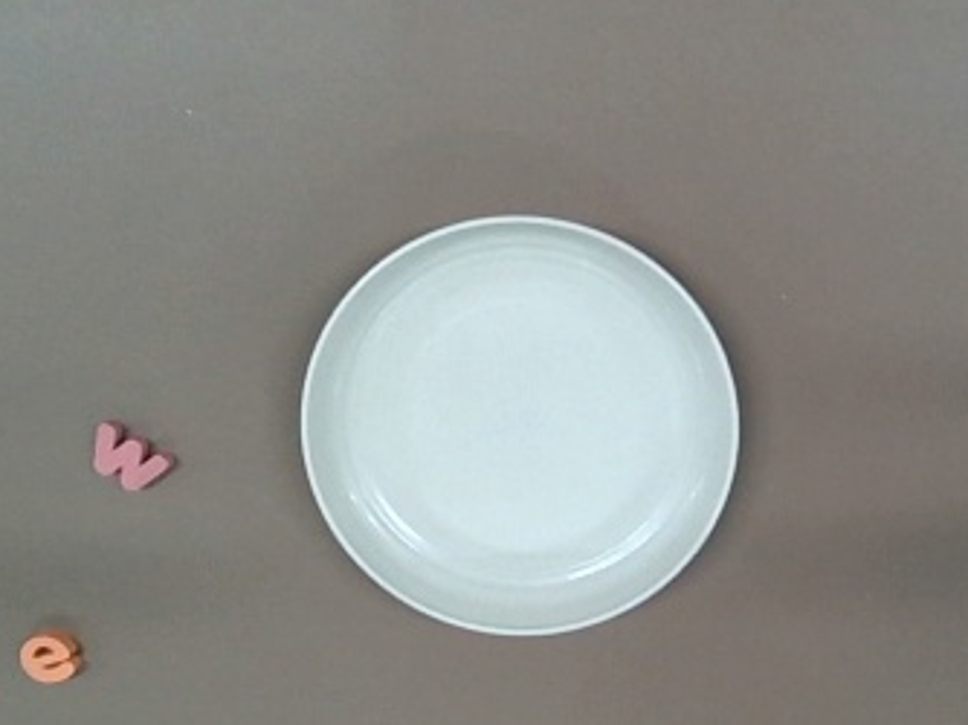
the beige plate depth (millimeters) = 527
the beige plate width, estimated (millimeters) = 198
